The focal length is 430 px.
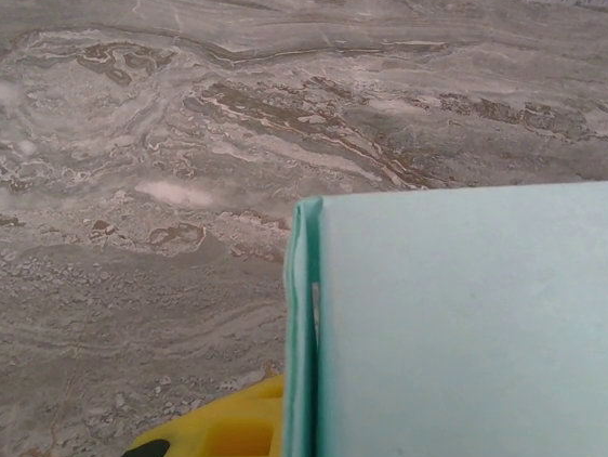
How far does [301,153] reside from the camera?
22.4 centimetres

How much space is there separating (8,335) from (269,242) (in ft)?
0.313

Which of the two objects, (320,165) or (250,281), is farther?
(320,165)

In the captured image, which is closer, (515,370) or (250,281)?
(515,370)

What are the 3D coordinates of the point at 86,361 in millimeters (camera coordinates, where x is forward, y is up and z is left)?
(134, -42, 69)

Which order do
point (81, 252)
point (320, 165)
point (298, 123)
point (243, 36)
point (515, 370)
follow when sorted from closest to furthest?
point (515, 370) → point (81, 252) → point (320, 165) → point (298, 123) → point (243, 36)

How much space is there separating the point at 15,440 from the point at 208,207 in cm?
10.4

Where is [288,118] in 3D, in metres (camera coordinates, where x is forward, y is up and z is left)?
(0.244, 0.062, 0.009)

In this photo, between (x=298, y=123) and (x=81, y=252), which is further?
(x=298, y=123)

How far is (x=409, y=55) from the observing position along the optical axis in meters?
0.333

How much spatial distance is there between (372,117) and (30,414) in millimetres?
220

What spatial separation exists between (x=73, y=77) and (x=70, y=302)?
0.482 ft

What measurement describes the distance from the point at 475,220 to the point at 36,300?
149 millimetres

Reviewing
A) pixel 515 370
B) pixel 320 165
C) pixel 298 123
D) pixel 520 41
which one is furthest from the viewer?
pixel 520 41

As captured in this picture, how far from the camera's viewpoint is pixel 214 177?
200 millimetres

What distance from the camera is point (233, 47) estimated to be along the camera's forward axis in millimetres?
290

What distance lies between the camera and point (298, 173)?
213 millimetres

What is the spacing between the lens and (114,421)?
0.123 metres

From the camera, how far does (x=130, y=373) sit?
0.437 feet

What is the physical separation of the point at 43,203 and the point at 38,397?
82mm

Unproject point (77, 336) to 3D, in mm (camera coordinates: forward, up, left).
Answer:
(138, -35, 74)

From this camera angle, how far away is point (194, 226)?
0.584 ft

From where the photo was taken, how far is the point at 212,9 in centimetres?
32.5
